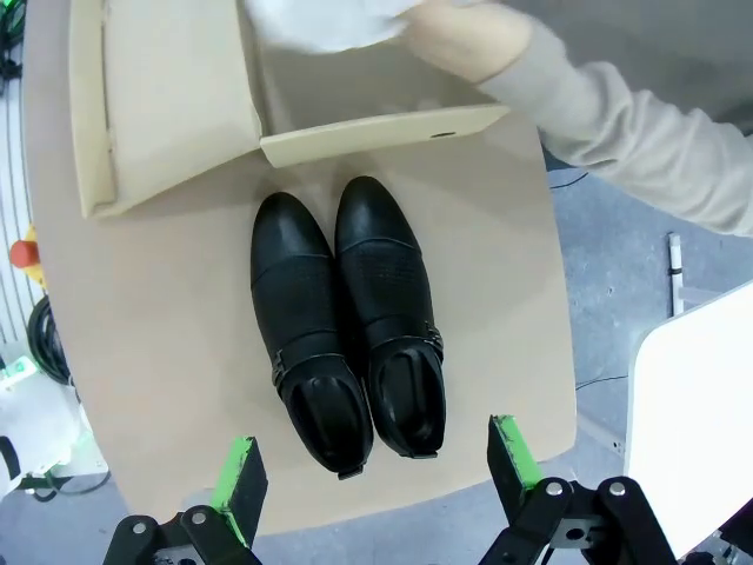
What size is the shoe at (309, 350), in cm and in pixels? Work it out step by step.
Real size ≈ 26.5 cm
Opposite edges: (273, 195), (338, 476)
Size in pixels = sqrt((338 - 273)^2 + (476 - 195)^2) = 288 px
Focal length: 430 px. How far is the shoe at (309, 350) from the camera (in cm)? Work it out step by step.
Depth = focal length * real size / size in pixels = 430 * 26.5 / 288 = 39.6 cm
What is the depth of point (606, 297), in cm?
147.3
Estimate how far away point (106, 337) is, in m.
0.42
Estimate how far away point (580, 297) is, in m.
1.46
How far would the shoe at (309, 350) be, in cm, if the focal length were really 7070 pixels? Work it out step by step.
Depth = focal length * real size / size in pixels = 7070 * 26.5 / 288 = 650.5 cm
